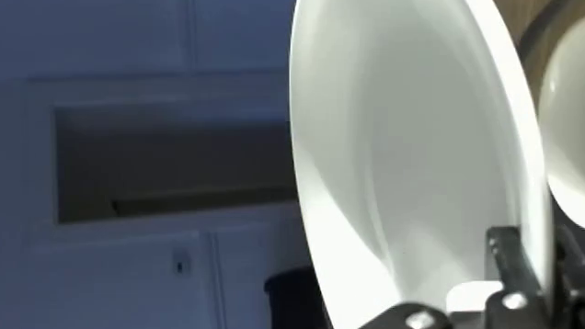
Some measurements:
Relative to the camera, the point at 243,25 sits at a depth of 280.7 cm.
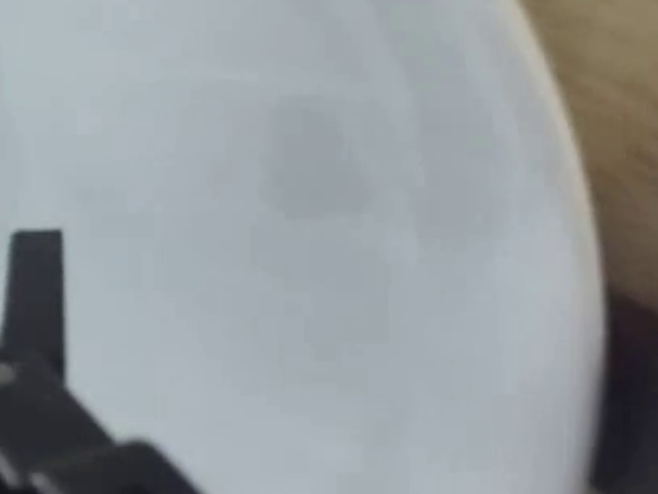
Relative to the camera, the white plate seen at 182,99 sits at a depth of 17.7 cm.
